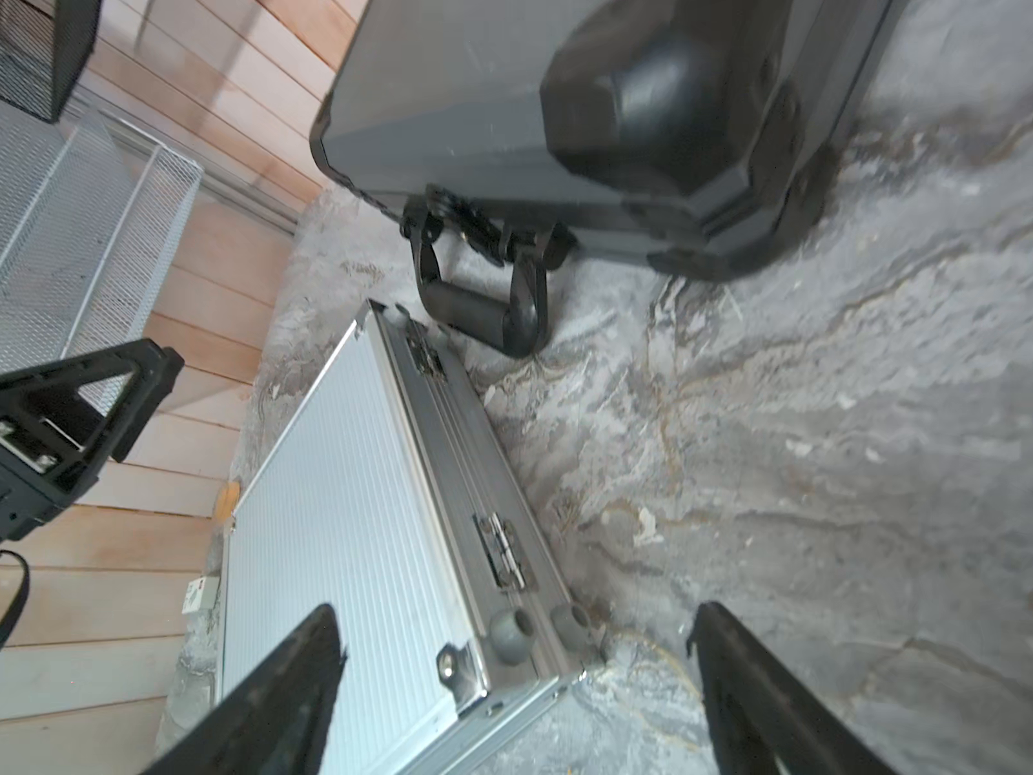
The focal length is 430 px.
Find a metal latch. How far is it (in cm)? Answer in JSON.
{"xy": [514, 574], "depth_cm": 17.3}
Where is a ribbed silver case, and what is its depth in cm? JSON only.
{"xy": [385, 523], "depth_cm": 19.3}
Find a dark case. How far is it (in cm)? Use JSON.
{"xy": [634, 130], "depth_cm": 12.0}
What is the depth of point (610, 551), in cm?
18.3
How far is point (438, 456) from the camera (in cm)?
19.9
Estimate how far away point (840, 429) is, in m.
0.142
